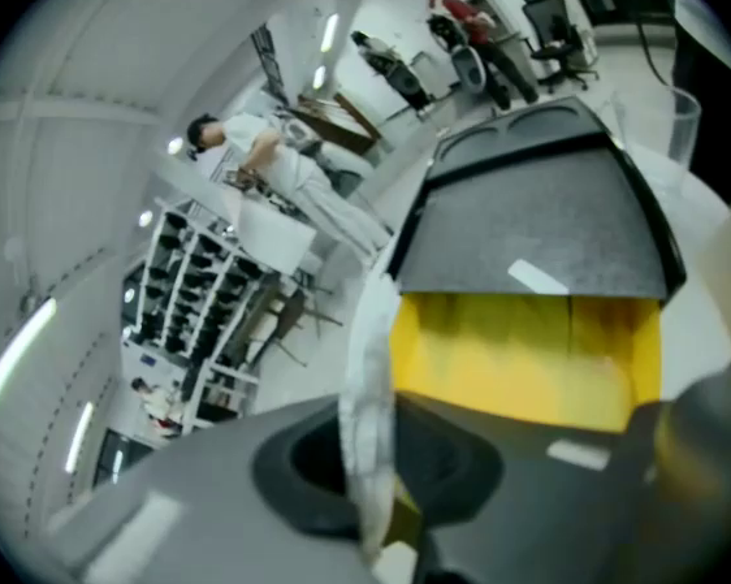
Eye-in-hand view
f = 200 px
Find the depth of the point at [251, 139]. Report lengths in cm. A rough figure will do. 82cm
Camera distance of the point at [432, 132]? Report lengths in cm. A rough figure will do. 208cm
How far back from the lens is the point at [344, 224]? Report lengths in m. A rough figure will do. 1.27m
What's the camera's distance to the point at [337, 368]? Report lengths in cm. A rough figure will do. 136cm
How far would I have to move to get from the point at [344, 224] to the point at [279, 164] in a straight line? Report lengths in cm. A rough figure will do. 55cm
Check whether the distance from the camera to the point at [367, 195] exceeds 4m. no
